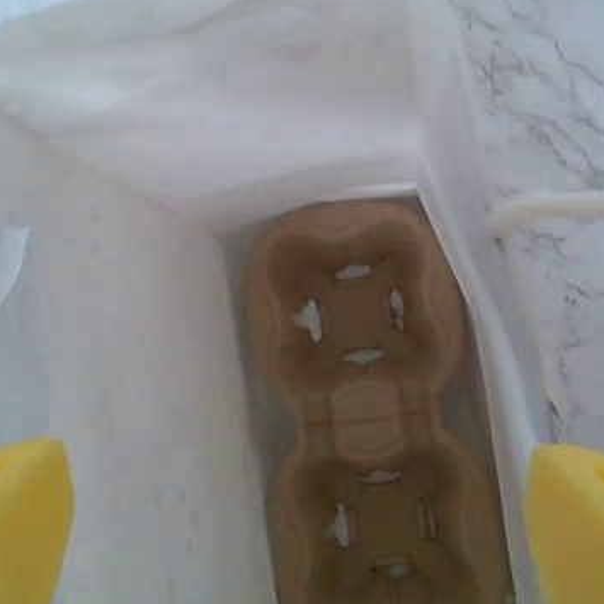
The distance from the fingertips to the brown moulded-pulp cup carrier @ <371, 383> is 237 mm.
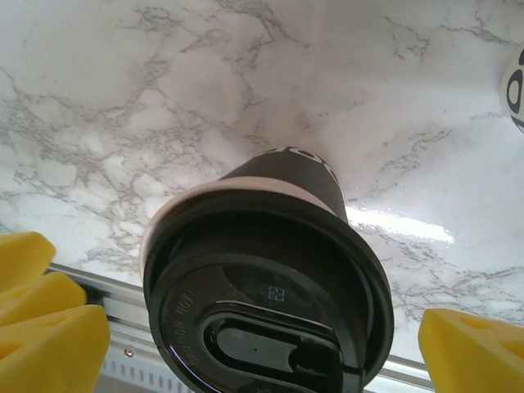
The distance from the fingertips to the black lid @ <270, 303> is 9 mm.
